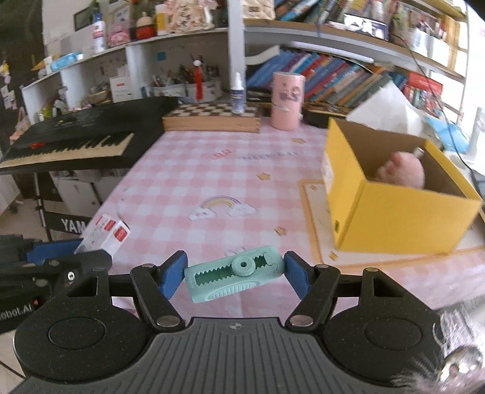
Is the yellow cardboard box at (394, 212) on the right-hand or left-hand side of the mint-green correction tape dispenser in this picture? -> right
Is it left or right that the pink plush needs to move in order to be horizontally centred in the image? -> left
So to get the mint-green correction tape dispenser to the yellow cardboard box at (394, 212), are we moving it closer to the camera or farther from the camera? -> farther
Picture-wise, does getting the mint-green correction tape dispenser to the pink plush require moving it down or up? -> up
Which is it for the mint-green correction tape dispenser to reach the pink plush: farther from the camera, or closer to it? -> farther
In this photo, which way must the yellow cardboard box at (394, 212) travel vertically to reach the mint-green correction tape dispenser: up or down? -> down
